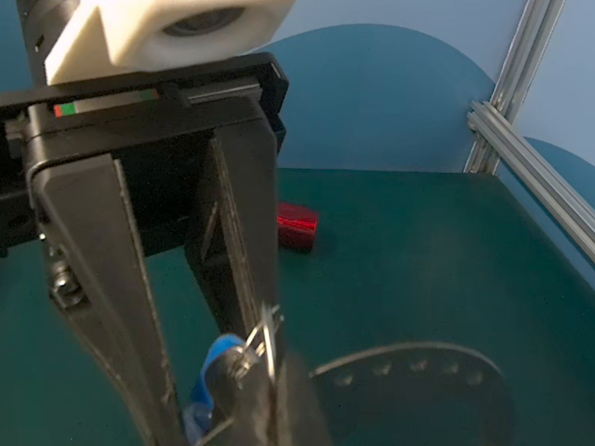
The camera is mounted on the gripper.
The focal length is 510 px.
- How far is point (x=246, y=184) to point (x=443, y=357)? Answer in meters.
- 0.079 meters or so.
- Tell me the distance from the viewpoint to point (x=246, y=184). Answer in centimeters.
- That's 15.6 centimeters.
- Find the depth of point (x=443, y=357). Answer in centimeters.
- The camera is 9.6 centimeters from point (x=443, y=357).
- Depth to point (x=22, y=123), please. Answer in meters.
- 0.144 meters.
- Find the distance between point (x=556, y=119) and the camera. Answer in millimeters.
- Looks like 751 millimeters.
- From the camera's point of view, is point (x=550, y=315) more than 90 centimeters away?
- no
